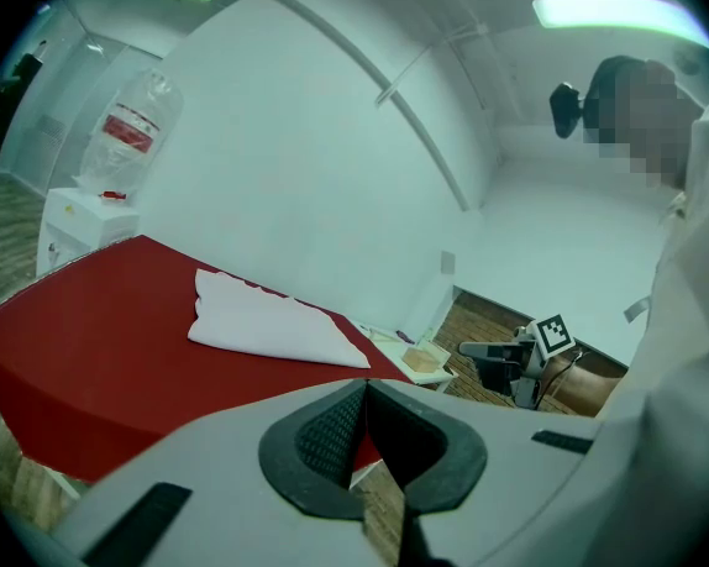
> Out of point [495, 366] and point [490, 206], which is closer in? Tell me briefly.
Point [495, 366].
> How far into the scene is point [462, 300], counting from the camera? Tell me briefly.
Around 1.605 m.
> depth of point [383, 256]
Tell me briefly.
Roughly 1.250 m from the viewpoint.
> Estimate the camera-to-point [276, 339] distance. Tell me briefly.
I'd estimate 0.501 m.
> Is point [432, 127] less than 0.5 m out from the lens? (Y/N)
N
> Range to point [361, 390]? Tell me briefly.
The depth is 0.095 m.
